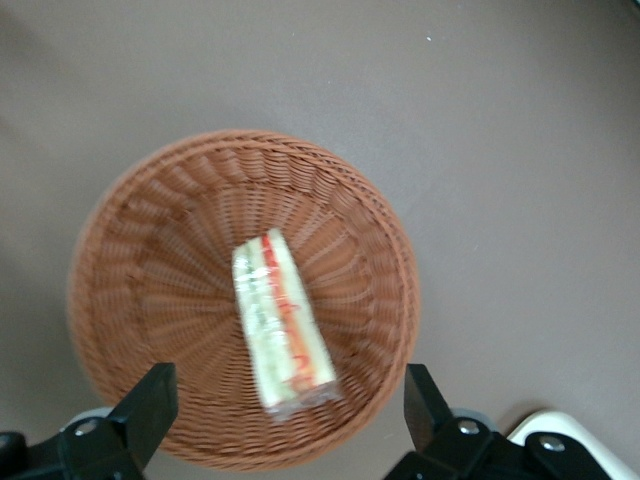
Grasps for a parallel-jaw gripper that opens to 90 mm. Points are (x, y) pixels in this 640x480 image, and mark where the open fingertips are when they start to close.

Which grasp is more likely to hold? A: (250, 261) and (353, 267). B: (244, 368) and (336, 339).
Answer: B

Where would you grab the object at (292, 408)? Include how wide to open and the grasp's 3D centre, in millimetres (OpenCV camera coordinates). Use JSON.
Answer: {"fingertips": [[243, 363], [328, 327]], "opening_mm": 67, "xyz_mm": [-26, 73, 282]}

